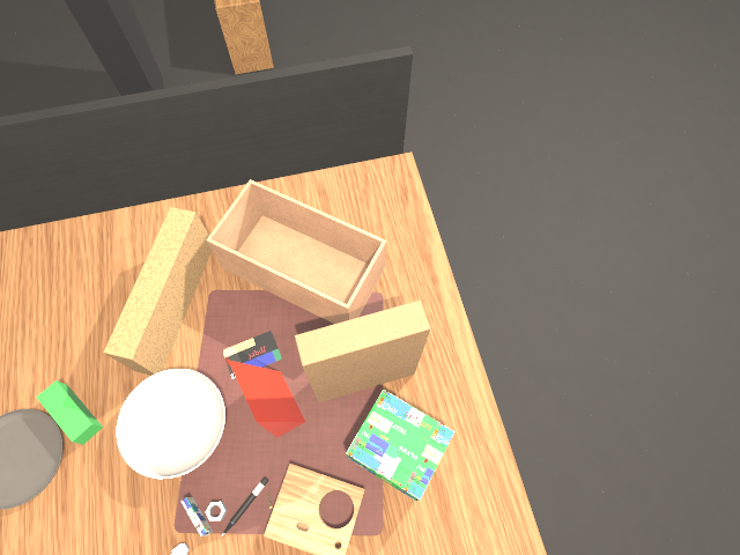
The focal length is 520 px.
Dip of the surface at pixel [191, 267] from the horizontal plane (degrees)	90
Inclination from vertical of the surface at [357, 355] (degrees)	1
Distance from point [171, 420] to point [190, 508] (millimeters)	140
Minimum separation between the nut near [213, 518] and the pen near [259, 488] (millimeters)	11
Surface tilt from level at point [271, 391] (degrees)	73
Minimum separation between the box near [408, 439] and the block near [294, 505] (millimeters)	25
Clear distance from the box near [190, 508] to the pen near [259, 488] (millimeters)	16
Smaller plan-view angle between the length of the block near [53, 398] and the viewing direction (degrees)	48
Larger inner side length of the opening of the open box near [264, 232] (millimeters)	245
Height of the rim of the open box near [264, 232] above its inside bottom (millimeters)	105
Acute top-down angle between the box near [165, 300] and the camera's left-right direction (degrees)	77
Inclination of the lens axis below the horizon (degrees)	66
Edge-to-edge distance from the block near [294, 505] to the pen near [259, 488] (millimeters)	24
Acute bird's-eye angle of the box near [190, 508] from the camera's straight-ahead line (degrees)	38
